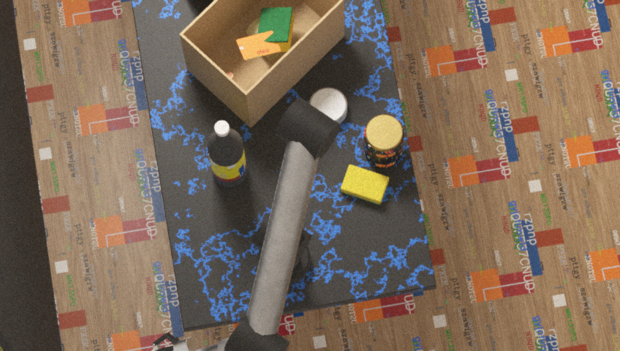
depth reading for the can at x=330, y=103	4.77 m
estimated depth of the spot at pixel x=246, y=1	4.80 m
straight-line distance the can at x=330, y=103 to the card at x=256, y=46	0.21 m
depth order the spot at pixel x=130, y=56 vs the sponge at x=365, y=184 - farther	the spot at pixel x=130, y=56
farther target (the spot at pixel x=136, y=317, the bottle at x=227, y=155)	the spot at pixel x=136, y=317
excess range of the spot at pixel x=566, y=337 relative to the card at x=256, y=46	0.87 m
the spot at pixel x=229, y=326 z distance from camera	5.60 m
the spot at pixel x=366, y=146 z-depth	4.67 m
